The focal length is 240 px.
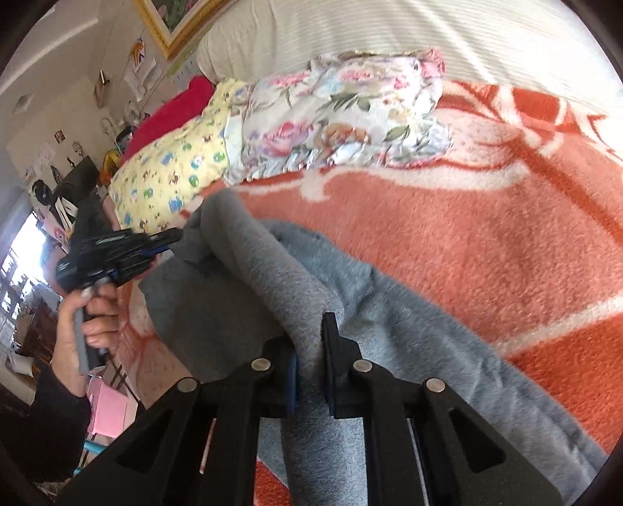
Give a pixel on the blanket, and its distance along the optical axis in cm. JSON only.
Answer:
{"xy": [467, 241], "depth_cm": 20.5}

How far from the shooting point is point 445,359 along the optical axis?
143 millimetres

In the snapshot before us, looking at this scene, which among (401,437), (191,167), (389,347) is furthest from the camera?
(191,167)

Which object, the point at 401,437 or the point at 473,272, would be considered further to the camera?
the point at 473,272

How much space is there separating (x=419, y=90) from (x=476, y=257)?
1.062 ft

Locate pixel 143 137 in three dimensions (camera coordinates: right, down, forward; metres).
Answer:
(-0.525, -0.382, 0.554)

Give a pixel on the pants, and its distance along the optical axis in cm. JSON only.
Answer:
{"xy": [409, 331], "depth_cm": 17.0}

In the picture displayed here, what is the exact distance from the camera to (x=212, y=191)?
481 mm

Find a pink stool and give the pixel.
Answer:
(109,409)

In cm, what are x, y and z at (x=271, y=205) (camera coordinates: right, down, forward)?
(-6.2, -8.3, 37.5)

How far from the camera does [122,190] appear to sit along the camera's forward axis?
456mm

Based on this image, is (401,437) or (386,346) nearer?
(401,437)

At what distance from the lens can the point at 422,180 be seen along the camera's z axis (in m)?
0.274

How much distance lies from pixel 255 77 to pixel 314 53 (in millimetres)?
190

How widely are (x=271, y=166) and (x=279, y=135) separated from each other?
6.2 centimetres

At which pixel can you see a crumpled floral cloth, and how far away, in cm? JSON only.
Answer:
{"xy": [343, 117], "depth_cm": 33.5}

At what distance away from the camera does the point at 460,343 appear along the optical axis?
149 millimetres

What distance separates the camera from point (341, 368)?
0.265ft

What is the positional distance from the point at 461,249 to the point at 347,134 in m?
0.252

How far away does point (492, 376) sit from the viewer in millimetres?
119

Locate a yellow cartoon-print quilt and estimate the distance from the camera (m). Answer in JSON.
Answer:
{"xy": [168, 171], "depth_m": 0.440}

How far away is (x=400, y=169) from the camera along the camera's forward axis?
11.79 inches
